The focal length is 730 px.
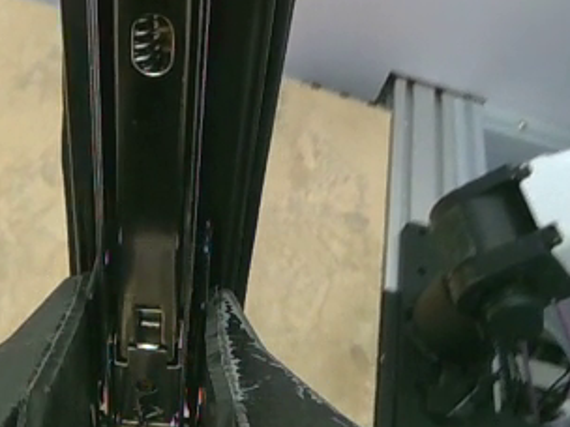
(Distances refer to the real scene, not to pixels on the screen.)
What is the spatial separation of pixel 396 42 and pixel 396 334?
0.305 m

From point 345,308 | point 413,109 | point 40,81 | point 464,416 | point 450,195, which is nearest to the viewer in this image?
point 450,195

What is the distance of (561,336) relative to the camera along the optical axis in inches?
23.54

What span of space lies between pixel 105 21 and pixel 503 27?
656mm

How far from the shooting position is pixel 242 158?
0.392ft

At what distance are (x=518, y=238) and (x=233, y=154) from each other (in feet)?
1.174

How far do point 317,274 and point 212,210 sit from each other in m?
0.456

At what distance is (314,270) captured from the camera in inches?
22.69

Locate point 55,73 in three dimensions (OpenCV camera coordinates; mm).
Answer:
(-203, -124, 623)

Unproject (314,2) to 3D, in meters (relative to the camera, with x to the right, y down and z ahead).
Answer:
(0.027, -0.200, 0.695)

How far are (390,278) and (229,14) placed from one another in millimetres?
498

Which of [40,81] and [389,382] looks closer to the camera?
[389,382]

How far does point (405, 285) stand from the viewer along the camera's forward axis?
58.1 cm

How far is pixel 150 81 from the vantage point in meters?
0.100

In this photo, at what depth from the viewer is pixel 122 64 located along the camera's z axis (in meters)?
0.099

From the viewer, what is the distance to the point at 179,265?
0.389 feet

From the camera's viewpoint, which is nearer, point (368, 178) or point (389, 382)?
point (389, 382)

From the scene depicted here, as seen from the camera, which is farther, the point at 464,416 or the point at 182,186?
the point at 464,416

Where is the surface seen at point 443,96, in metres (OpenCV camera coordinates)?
(0.156, -0.118, 0.752)

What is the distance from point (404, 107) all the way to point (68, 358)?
65.7cm

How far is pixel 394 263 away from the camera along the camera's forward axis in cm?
60.0

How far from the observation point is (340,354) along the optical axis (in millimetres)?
535

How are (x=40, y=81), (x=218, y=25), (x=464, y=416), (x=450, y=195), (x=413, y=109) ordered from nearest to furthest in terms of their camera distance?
(x=218, y=25), (x=450, y=195), (x=464, y=416), (x=40, y=81), (x=413, y=109)
